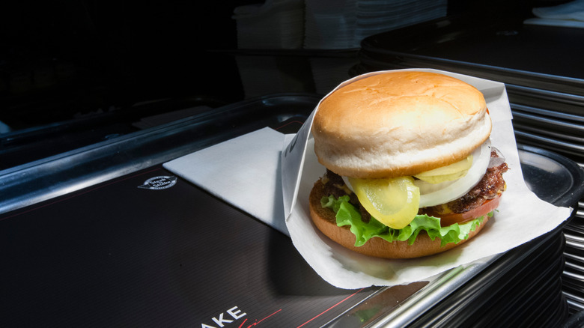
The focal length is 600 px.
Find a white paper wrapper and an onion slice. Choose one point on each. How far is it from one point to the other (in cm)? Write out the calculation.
White paper wrapper: pixel (378, 271), depth ≈ 33.1 cm
Onion slice: pixel (458, 184), depth ≈ 34.2 cm
Gap in the image plane ≈ 6.7 cm
Depth gap = 34.2 - 33.1 = 1.1 cm
Total distance = √(gap in the image plane² + depth gap²) = √(6.7² + 1.1²) = 6.8 cm
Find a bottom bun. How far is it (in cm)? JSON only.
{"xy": [374, 243], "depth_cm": 33.7}
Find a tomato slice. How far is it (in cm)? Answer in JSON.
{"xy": [469, 213], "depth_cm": 34.0}
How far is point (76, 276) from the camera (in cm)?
34.2
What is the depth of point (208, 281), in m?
0.331
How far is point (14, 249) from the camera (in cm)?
37.0
